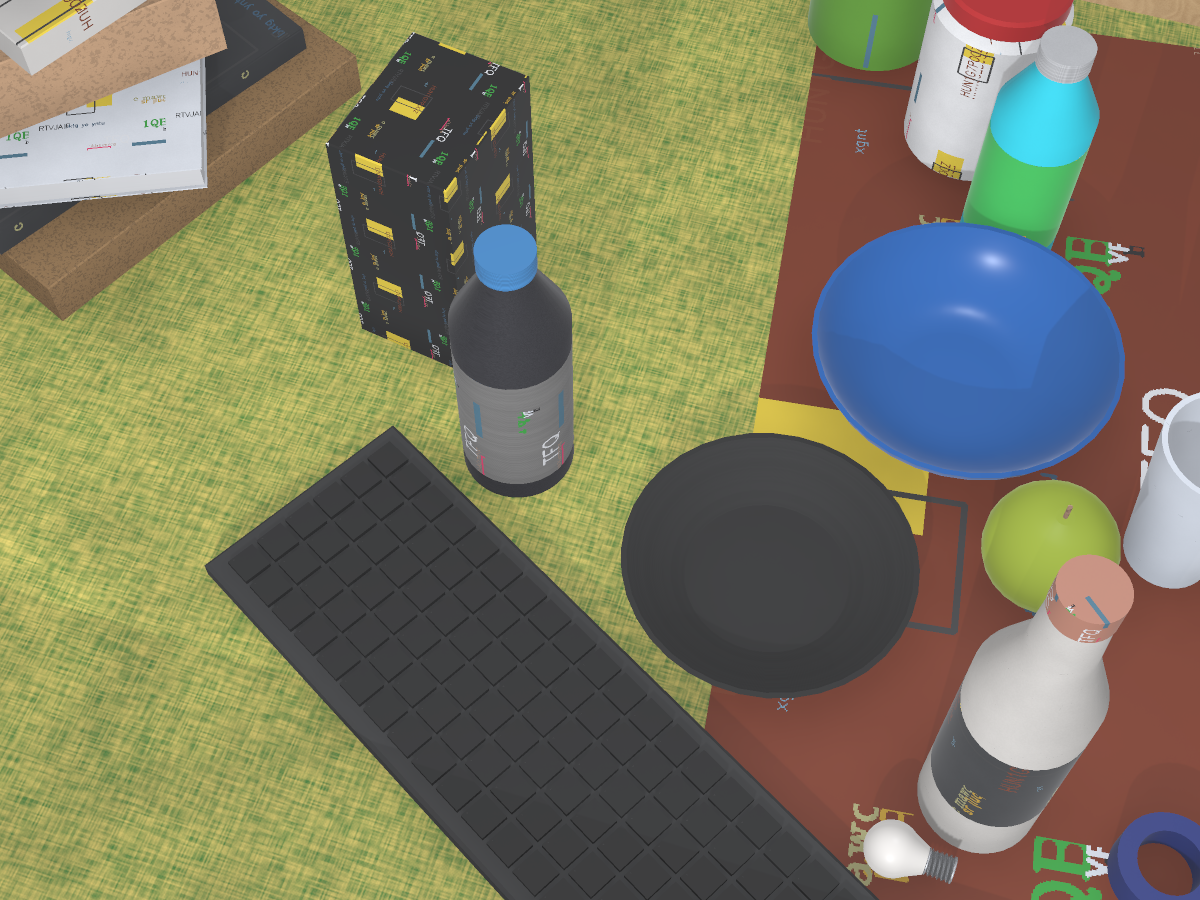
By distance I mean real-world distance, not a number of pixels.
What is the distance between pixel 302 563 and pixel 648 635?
0.188m

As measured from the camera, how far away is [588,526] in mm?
926

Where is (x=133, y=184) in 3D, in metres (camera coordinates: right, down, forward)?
(-0.271, -0.154, 0.977)

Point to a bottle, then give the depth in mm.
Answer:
(1025, 711), 703 mm

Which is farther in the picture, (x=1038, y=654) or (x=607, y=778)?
(x=607, y=778)

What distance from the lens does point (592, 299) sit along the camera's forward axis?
100.6cm

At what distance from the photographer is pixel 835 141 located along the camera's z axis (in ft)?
3.516

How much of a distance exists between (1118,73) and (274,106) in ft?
1.791

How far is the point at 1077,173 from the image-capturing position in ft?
3.142

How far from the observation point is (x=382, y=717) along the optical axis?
849 millimetres

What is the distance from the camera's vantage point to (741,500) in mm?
928

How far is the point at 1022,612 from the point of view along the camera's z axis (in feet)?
2.952

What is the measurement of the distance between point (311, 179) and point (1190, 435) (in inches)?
21.42

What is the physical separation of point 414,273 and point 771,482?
0.227m

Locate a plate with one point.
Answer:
[770,565]

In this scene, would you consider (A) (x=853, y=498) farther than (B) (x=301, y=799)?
Yes

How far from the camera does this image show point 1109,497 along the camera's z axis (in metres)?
0.937

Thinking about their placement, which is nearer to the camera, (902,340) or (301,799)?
(301,799)

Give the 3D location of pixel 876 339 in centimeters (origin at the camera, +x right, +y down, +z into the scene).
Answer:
(16.1, -6.5, 98.3)
